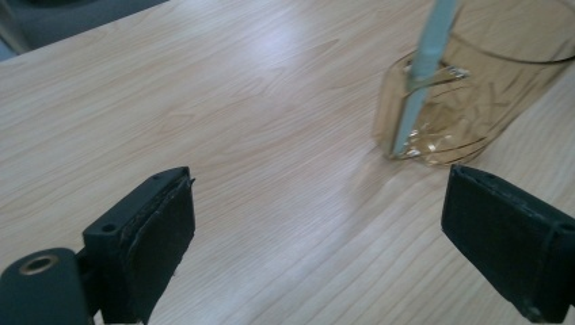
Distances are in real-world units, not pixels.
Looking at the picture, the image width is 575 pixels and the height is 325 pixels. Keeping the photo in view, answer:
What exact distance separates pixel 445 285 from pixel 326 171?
105 millimetres

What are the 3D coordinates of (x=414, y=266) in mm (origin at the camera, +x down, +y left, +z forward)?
(65, -80, 183)

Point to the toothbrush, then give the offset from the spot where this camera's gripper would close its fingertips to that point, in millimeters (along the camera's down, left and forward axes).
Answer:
(423, 75), offset (-52, -61, 40)

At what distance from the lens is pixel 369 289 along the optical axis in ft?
0.58

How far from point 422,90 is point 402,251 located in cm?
10.1

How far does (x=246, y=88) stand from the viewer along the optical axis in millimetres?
273

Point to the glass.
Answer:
(476, 102)

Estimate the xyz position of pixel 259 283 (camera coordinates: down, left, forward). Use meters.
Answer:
(0.074, 0.016, 0.179)

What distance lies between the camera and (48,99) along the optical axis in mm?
269

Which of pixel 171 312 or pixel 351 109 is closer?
pixel 171 312

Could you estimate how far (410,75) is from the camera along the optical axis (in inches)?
6.09

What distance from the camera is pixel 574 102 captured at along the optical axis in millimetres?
256

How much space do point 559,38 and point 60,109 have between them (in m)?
0.37

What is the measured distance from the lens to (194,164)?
0.23 metres

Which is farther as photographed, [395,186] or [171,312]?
[395,186]

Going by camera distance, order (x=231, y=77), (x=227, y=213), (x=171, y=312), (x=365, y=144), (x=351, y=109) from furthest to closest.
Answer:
(x=231, y=77)
(x=351, y=109)
(x=365, y=144)
(x=227, y=213)
(x=171, y=312)

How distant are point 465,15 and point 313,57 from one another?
139mm

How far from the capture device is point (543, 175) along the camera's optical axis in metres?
0.22

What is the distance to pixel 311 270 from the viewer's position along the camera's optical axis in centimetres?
18.3
